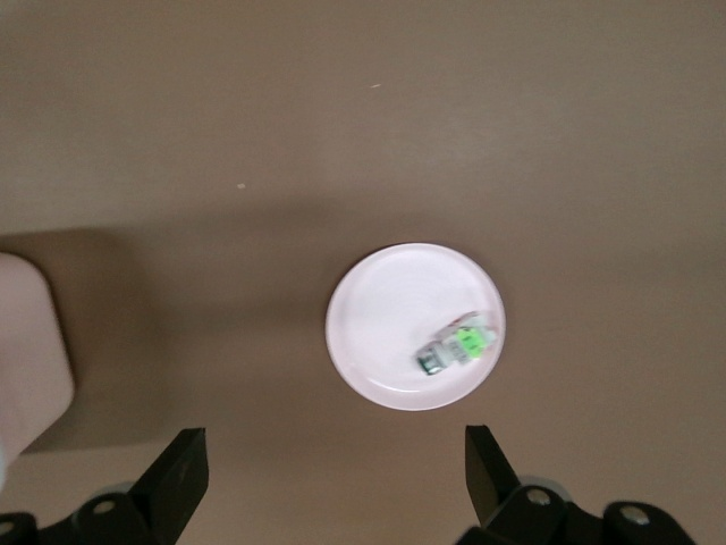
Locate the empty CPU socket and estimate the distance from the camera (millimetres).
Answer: I'd need a view that shows the empty CPU socket, and this one doesn't.
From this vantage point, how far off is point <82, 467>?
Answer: ~523 mm
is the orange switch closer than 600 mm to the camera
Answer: I don't see any orange switch in this image.
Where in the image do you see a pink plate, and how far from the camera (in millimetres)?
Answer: <380, 318>, 469 mm
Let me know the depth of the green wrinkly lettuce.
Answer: I can't spot any green wrinkly lettuce.
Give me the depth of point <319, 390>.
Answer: ~494 mm
